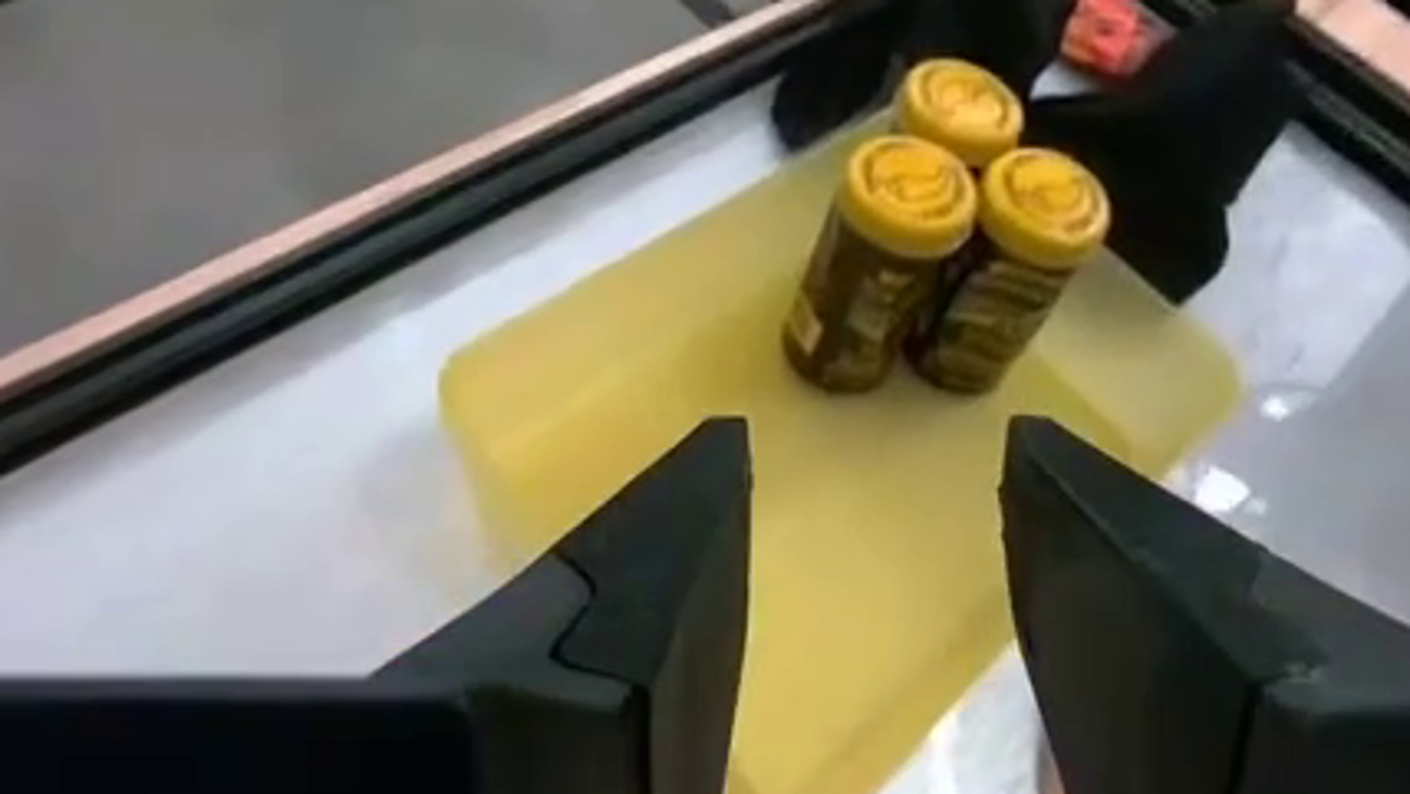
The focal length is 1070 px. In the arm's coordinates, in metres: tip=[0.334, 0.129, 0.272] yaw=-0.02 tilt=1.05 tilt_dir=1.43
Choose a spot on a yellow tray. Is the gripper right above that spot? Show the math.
Yellow tray: pixel (644, 354)
Spot straight below the gripper: below the image
Error right in the image ≈ -0.016 m
Error up in the image ≈ 0.202 m
Image right, in the arm's axes = (cos(yaw), sin(yaw)) = (cos(-0.02), sin(-0.02)) = (1.000, -0.020)
Image up, in the arm's axes = (-sin(yaw), cos(yaw)) = (0.020, 1.000)
Move = error right · image right + error up · image up = -0.016 · (1.000, -0.020) + 0.202 · (0.020, 1.000) = (-0.012, 0.202) m
Goal = tip + move = (0.334, 0.129) + (-0.012, 0.202) = (0.322, 0.331) m
Distance to move = √((-0.012)² + 0.202²) = 0.202 m
Lined up (within 0.02 m)? 0.202 ≥ 0.02, so no
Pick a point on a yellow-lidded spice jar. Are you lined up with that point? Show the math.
Yellow-lidded spice jar: pixel (901, 215)
Spot straight below the gripper: below the image
Error right in the image ≈ 0.062 m
Error up in the image ≈ 0.196 m
Image right, in the arm's axes = (cos(yaw), sin(yaw)) = (cos(-0.02), sin(-0.02)) = (1.000, -0.020)
Image up, in the arm's axes = (-sin(yaw), cos(yaw)) = (0.020, 1.000)
Move = error right · image right + error up · image up = 0.062 · (1.000, -0.020) + 0.196 · (0.020, 1.000) = (0.066, 0.195) m
Goal = tip + move = (0.334, 0.129) + (0.066, 0.195) = (0.400, 0.324) m
Distance to move = √(0.066² + 0.195²) = 0.206 m
Lined up (within 0.02 m)? 0.206 ≥ 0.02, so no
